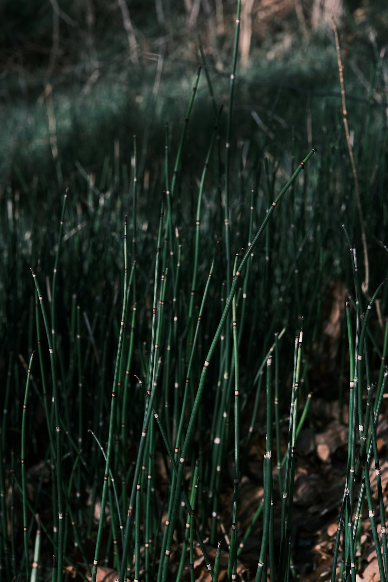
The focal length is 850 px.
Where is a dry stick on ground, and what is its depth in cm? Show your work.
Pixel: (352, 159)
Edge pixels: (334, 19), (366, 291)
Size in pixels = √((366 - 334)² + (291 - 19)²) = 274 px
True size ≈ 55.0 cm
Distance from the camera = focal length × true size / size in pixels = 850 × 55.0 / 274 = 170.6 cm
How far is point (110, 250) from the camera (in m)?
1.902
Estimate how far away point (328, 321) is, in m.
2.004
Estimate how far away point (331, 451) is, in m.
1.750
